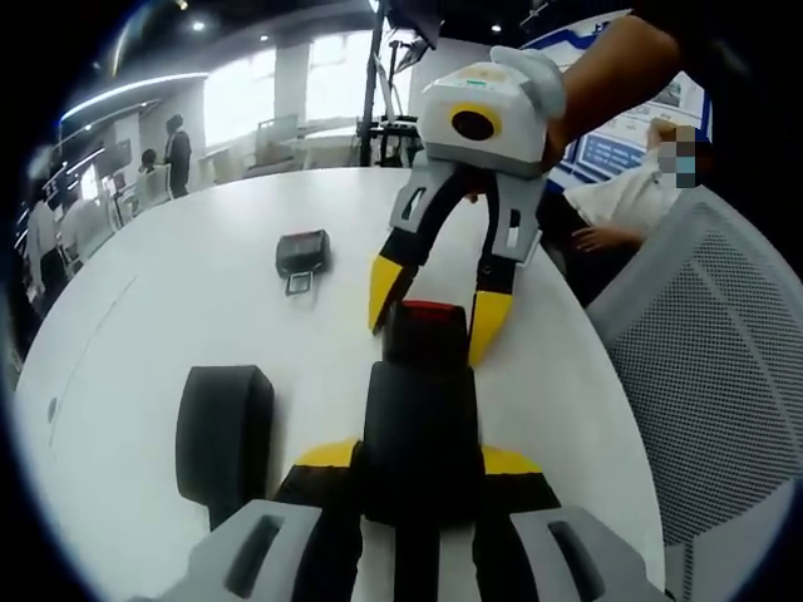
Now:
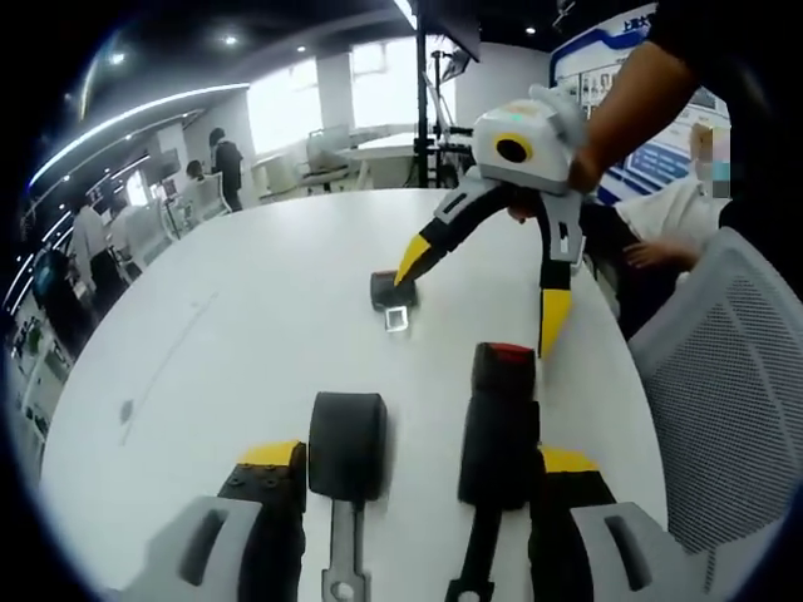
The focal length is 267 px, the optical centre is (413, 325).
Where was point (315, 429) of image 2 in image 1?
[181, 412]
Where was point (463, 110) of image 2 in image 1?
[415, 102]
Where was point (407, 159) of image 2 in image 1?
[350, 149]
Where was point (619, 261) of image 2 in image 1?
[567, 246]
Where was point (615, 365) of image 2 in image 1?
[571, 333]
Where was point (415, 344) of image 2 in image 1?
[320, 311]
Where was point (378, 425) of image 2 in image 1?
[256, 405]
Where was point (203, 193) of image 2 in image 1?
[152, 186]
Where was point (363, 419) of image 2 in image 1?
[237, 398]
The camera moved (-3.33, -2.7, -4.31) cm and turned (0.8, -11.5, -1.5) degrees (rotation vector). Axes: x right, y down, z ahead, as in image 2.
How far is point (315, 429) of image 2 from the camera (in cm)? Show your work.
Match in image 1: (181, 412)
Lens distortion: too large to triangulate
Estimated depth ≈ 16.0 cm
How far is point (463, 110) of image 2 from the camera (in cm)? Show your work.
Match in image 1: (415, 102)
Lens distortion: too large to triangulate
Estimated depth ≈ 285.0 cm
